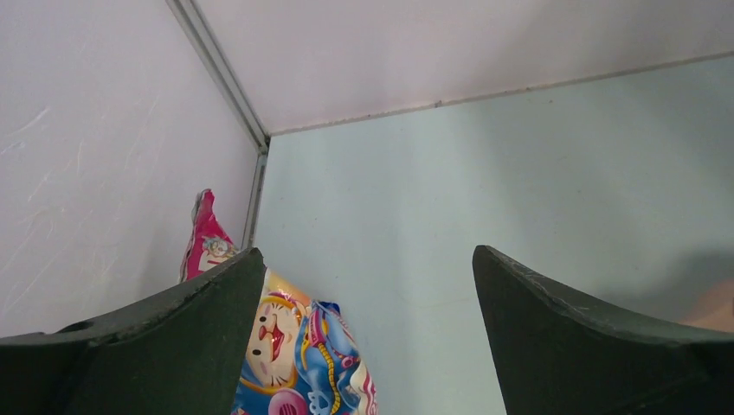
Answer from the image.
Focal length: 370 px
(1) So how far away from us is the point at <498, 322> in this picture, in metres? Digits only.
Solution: 0.118
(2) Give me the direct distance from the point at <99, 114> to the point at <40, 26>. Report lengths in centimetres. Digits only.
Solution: 9.0
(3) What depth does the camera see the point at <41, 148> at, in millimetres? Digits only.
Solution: 335
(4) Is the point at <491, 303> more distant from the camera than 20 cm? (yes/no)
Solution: No
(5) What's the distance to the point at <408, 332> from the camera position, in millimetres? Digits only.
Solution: 489
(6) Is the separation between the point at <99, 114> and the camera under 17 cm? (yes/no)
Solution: No
